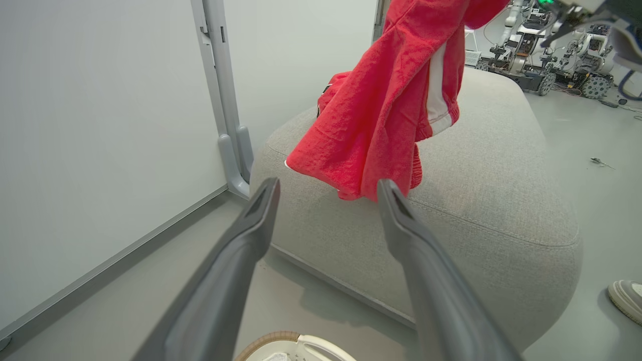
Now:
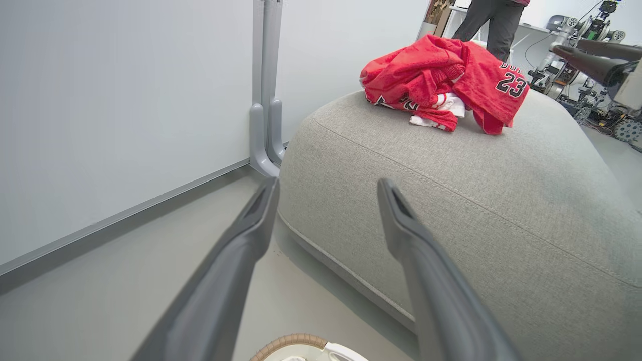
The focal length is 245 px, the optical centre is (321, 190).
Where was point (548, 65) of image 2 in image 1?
[507, 40]
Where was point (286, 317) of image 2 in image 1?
[274, 322]
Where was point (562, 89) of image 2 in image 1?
[524, 60]
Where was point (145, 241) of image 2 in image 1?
[141, 276]
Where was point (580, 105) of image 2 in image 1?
[546, 71]
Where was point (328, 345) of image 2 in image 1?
[300, 336]
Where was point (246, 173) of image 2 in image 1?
[228, 197]
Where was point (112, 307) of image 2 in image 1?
[120, 338]
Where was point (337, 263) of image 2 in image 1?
[310, 266]
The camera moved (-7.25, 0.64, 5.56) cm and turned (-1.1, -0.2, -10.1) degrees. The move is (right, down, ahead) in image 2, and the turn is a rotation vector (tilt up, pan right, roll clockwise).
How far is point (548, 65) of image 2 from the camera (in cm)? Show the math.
In image 1: (507, 40)
Lens distortion: too large to triangulate
Estimated depth ≈ 175.0 cm
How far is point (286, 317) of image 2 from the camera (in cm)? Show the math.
In image 1: (274, 322)
Lens distortion: small
With the camera's turn undone = (274, 322) rotated by (1.1, 0.2, 10.1) degrees = (254, 306)
Parallax in x = 254 − 286 = -32 px
Pixels from centre = 254 − 321 = -67 px
Depth = (focal length × move right − pixels from centre × move ahead) / parallax = (245 × (-7.25) − (-67) × 5.56) / (-32) = (-1776.25 − (-372.52)) / (-32) = -1403.73 / (-32) = 43.9 cm
